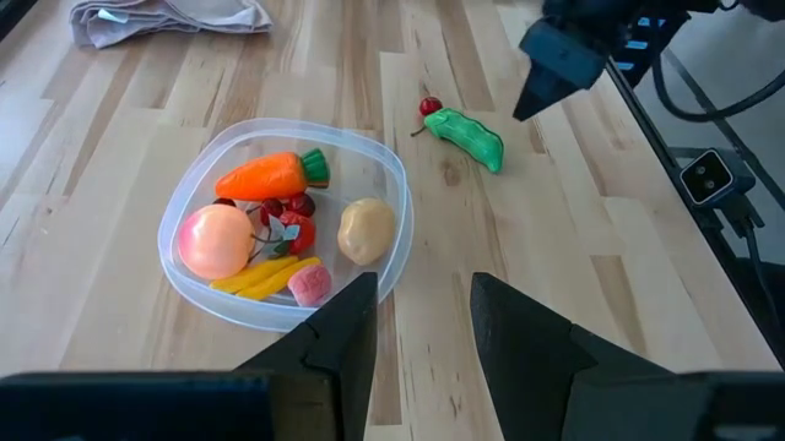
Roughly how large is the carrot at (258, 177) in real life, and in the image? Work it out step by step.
Actual span ≈ 8.9 cm
Edge pixels: (216, 183), (327, 169)
Span in pixels = √((327 - 216)² + (183 - 169)²) = 112 px
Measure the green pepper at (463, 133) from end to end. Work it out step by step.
Actual span ≈ 8.8 cm
Edge pixels: (432, 113), (501, 157)
Span in pixels = √((501 - 432)² + (157 - 113)²) = 82 px
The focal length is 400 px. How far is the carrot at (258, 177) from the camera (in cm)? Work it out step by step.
Depth = focal length · actual span / span in pixels = 400 · 8.9 / 112 = 31.8 cm
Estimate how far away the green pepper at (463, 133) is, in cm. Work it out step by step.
Depth = focal length · actual span / span in pixels = 400 · 8.8 / 82 = 42.9 cm
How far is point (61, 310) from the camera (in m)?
0.28
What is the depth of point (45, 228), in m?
0.31
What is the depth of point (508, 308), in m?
0.08
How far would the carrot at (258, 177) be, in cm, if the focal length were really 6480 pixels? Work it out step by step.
Depth = focal length · actual span / span in pixels = 6480 · 8.9 / 112 = 514.9 cm
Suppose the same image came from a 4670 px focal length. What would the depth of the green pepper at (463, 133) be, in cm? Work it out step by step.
Depth = focal length · actual span / span in pixels = 4670 · 8.8 / 82 = 501.2 cm
